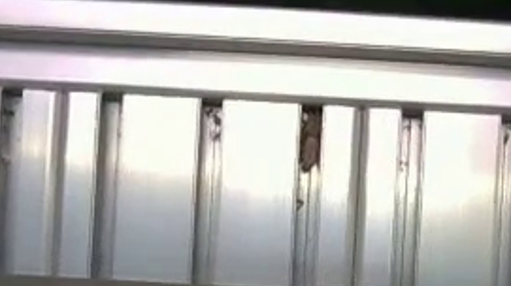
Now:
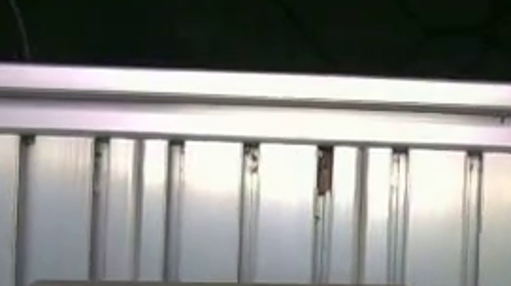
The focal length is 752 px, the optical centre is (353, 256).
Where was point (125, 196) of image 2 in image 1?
[42, 168]
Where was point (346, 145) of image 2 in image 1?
[340, 105]
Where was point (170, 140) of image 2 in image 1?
[103, 93]
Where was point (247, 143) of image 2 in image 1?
[208, 100]
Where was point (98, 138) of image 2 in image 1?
[7, 89]
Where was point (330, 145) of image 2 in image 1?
[319, 104]
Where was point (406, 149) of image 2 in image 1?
[420, 112]
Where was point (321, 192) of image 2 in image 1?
[305, 168]
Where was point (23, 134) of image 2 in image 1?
out of view
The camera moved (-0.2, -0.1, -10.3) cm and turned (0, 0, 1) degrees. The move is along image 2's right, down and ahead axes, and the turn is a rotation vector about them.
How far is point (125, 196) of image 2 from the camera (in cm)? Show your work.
Same point in image 1: (42, 168)
Lens distortion: small
With the camera's turn undone = (42, 168) rotated by (0, 0, -1) degrees = (41, 173)
Shift in x = 41 - 125 = -84 px
Pixels from centre = 41 - 353 = -312 px
Depth = (focal length · move right - pixels from centre · move ahead) / shift = (752 · (-0.2) - (-312) · (-10.3)) / (-84) = (-150.4 - 3213.6) / (-84) = -3364 / (-84) = 40.0 cm
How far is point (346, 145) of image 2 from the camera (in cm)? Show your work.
Same point in image 1: (340, 105)
Lens distortion: small
With the camera's turn undone = (340, 105) rotated by (0, 0, -1) degrees = (337, 105)
Shift in y = 105 - 145 = -40 px
Pixels from centre = 105 - 256 = -151 px
Depth = (focal length · move down - pixels from centre · move ahead) / shift = (752 · (-0.1) - (-151) · (-10.3)) / (-40) = (-75.2 - 1555.3) / (-40) = -1630.5 / (-40) = 40.8 cm
